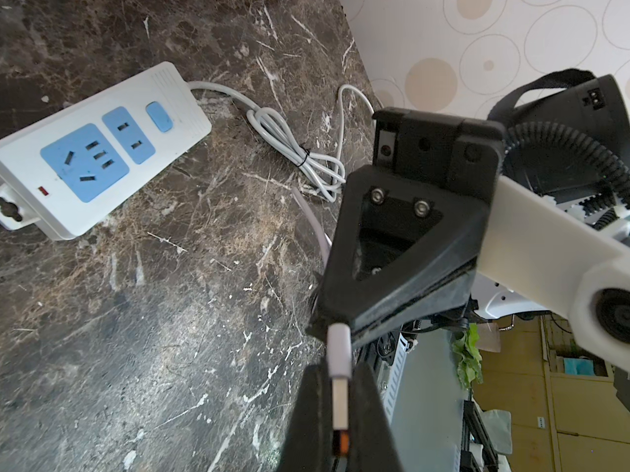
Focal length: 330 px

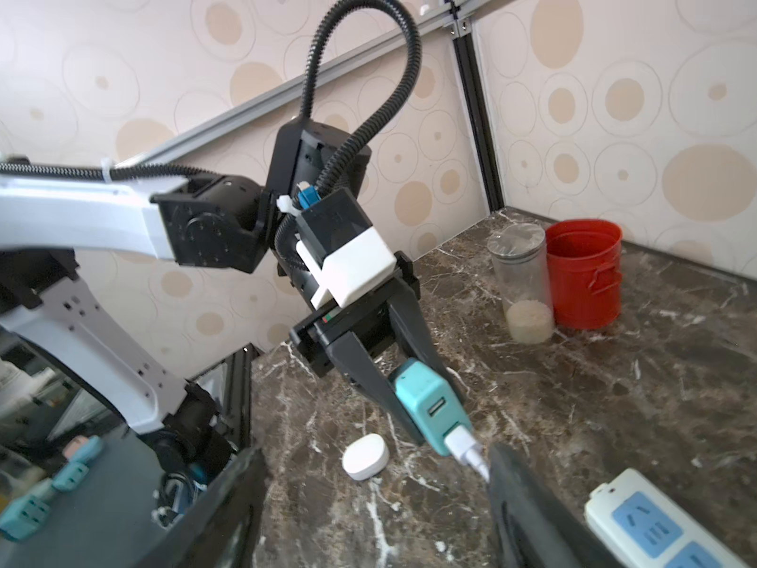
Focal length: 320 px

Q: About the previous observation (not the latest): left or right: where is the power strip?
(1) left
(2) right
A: (1)
